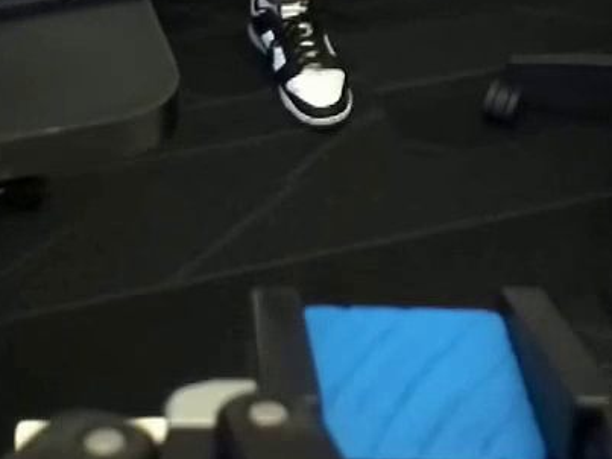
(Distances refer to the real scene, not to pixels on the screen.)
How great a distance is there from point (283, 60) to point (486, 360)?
1.57m

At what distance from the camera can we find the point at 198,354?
4.435 ft

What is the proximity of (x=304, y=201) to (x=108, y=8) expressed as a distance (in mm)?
1207

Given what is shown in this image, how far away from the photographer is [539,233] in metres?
1.56

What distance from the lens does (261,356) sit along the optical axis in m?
0.14

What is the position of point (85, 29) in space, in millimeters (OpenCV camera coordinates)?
(-70, -63, 346)

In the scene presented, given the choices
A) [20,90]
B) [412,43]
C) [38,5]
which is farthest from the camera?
[412,43]

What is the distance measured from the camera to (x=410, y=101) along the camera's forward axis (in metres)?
1.74

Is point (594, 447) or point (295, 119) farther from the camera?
point (295, 119)

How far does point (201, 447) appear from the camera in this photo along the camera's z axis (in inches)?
5.01

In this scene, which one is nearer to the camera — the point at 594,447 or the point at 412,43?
the point at 594,447

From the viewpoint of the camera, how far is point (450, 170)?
5.349 feet

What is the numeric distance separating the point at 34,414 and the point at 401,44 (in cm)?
90.5

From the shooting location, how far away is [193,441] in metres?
0.13

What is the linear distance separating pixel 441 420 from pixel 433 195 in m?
1.45

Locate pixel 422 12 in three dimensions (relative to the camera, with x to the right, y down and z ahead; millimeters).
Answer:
(193, -365, 1912)

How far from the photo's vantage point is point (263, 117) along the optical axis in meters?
1.68

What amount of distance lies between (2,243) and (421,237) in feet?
1.84

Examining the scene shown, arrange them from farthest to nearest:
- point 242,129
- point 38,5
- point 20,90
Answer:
point 242,129 > point 38,5 > point 20,90

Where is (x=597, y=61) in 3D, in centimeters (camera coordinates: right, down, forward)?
(41.6, -24.3, 166.5)

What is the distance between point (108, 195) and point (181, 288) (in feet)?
0.64

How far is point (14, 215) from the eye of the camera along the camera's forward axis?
1.48 metres
